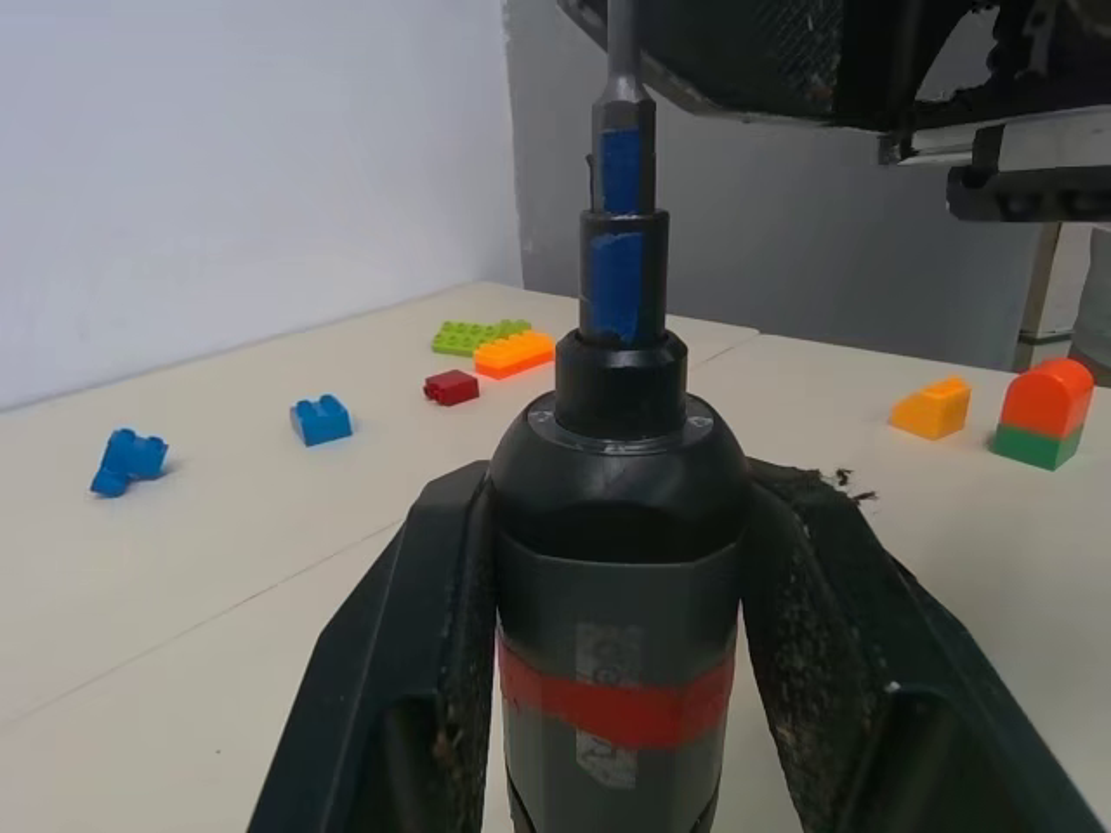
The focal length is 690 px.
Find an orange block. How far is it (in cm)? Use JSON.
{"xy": [1047, 400], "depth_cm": 37.0}
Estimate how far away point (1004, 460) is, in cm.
39.3
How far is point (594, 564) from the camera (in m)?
0.077
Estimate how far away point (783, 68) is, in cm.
8.0
